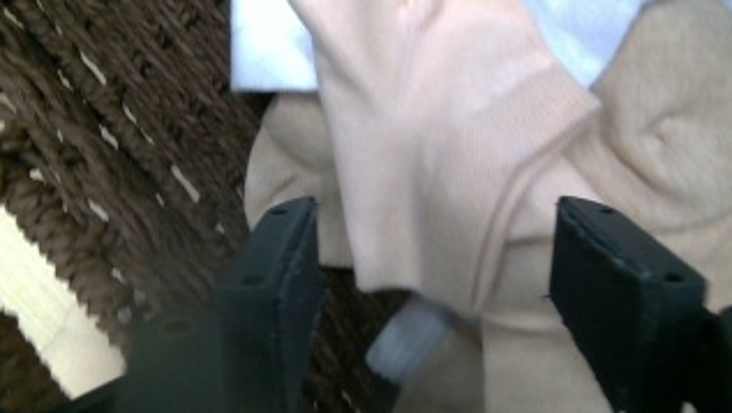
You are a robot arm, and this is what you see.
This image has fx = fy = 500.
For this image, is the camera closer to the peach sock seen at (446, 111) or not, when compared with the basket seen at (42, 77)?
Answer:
Yes
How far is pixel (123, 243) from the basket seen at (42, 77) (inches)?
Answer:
I get 2.3 in.
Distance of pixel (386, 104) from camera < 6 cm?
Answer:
No
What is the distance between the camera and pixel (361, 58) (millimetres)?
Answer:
Estimated at 124 mm.
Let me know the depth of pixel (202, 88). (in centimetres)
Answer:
Somewhere near 17.5 cm.
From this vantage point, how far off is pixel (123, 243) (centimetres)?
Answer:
13.2 cm from the camera.
